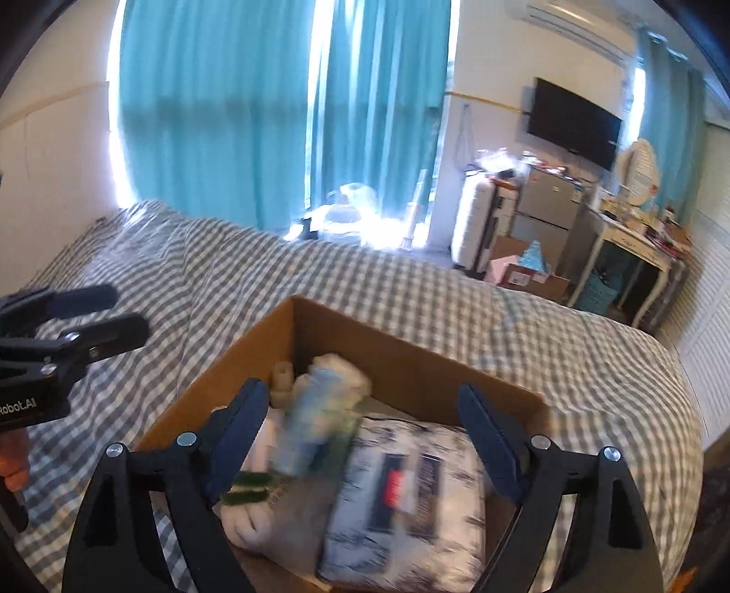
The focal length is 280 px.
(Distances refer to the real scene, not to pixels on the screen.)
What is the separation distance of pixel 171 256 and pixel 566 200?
1.803 meters

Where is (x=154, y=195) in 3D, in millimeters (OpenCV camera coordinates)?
(-830, -436, 826)

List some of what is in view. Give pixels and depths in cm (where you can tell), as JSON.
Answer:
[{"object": "open cardboard box", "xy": [402, 361], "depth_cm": 20.5}, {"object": "light-blue packet", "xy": [315, 420]}, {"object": "checked bedspread", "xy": [192, 283], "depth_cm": 37.9}]

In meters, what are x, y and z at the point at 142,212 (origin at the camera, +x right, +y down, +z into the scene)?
(-0.617, -0.258, 0.573)

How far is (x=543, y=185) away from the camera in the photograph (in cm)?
123.8

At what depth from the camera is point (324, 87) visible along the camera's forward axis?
154.8 cm

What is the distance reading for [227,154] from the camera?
1101mm

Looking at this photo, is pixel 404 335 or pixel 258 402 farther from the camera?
pixel 404 335

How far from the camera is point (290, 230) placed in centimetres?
188.9

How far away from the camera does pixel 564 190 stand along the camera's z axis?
1211 mm

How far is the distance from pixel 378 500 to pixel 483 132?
1975 mm

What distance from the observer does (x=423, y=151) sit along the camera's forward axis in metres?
1.738

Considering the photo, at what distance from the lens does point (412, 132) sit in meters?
1.683

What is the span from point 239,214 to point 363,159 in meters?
1.029

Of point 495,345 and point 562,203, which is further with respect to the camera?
point 562,203

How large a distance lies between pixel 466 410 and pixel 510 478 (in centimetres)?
3.8

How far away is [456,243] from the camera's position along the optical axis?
5.761 feet

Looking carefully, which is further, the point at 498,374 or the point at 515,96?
the point at 515,96
